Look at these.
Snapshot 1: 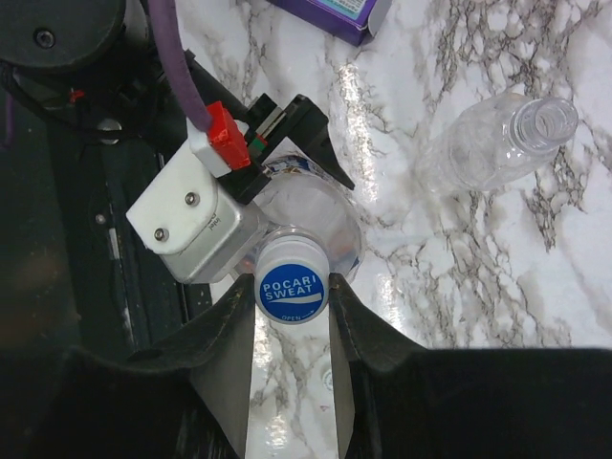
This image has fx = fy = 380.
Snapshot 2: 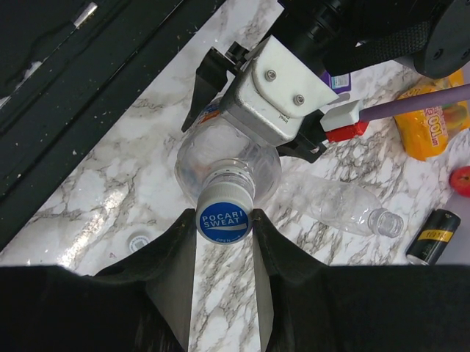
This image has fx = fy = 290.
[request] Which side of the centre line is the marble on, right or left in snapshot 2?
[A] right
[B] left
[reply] B
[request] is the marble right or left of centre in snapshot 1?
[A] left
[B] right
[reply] B
